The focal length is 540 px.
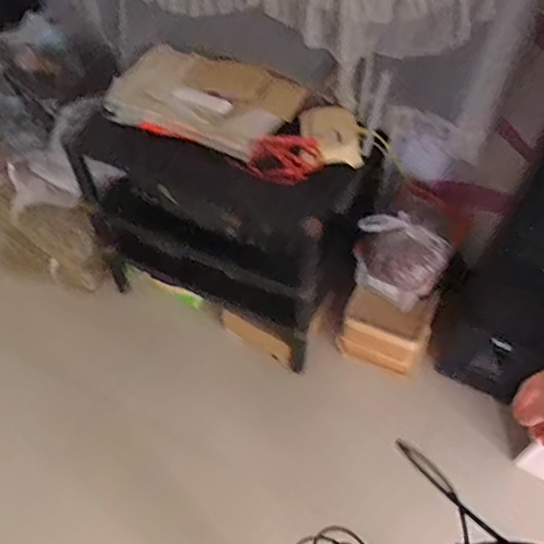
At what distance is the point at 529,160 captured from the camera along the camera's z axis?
4.239 feet

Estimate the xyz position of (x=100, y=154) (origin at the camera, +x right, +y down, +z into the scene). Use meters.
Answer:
(-0.407, -0.278, 1.282)

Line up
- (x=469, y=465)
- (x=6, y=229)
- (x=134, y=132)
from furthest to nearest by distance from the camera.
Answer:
(x=6, y=229)
(x=469, y=465)
(x=134, y=132)

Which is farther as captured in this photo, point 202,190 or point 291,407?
point 291,407

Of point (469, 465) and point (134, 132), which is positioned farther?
point (469, 465)

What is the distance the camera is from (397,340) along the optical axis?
1.39 meters

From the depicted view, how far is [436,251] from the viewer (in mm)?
1249

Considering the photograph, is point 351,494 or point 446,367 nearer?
point 351,494

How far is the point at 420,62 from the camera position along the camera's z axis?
1.11m

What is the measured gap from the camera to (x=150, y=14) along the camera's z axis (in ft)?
4.39

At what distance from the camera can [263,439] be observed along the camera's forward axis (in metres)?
1.40

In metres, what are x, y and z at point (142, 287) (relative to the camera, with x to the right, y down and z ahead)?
(-0.409, 0.049, 1.703)

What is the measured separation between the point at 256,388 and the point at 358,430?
0.30m

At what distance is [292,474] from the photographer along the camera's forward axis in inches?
53.23

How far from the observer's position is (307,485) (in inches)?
52.79

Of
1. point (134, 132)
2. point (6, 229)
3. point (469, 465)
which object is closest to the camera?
point (134, 132)

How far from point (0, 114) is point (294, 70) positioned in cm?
69.0

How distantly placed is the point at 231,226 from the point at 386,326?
0.48 metres

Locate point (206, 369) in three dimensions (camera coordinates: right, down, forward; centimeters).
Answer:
(-19.4, 28.6, 158.8)

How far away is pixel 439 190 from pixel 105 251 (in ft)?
3.10

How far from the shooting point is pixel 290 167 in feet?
3.80

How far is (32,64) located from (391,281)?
0.96 metres

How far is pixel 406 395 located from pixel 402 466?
0.613ft
